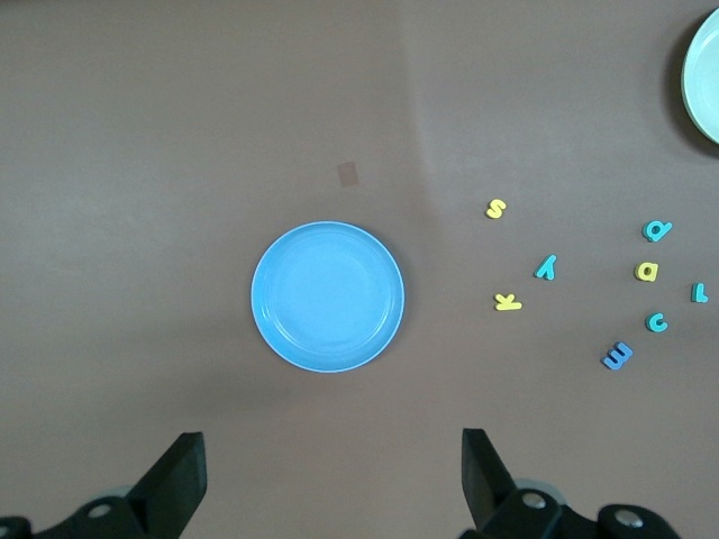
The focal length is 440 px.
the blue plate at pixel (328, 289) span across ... 7.7 in
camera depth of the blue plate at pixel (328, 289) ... 22.9 in
